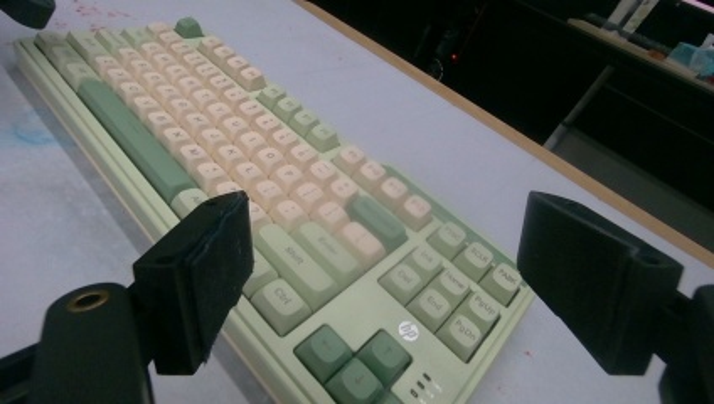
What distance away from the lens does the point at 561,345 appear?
0.229 m

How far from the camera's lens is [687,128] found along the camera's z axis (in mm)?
1260

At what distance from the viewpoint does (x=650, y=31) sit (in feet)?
3.649

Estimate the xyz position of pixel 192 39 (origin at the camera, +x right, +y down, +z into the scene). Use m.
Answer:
(-0.144, -0.145, 0.322)

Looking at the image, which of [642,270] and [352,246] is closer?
[642,270]

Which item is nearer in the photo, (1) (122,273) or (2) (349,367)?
(2) (349,367)

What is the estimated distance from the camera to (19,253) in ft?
0.560

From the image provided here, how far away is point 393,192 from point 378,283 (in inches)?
2.46

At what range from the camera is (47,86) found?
0.234 meters

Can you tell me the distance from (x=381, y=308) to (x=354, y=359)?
0.106 feet

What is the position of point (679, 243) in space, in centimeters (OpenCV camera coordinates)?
(36.4, 4.5, 40.8)

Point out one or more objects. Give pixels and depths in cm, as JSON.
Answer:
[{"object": "keyboard", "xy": [253, 159], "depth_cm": 22.9}]

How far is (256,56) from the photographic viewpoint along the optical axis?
0.403m

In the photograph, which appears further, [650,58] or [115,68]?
[650,58]

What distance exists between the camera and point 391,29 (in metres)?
1.565

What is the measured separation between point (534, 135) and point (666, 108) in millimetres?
463

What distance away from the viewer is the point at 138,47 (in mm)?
287

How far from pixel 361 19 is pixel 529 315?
145.5 centimetres
